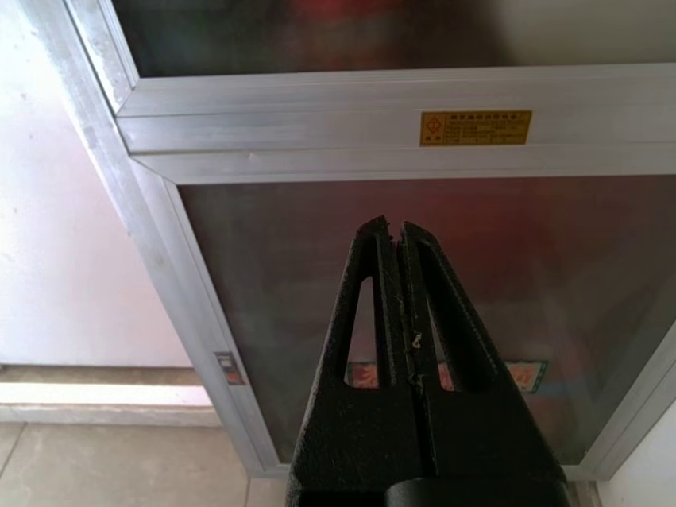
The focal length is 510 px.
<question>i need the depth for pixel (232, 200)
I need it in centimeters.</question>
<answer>It's 52.1 cm away.</answer>
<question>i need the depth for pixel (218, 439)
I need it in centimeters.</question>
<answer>It's 126.6 cm away.</answer>
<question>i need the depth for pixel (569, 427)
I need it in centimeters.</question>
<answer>It's 83.1 cm away.</answer>
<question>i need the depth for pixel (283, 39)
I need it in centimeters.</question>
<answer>It's 39.9 cm away.</answer>
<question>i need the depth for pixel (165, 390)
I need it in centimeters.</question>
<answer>It's 118.4 cm away.</answer>
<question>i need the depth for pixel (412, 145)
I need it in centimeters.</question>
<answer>It's 45.7 cm away.</answer>
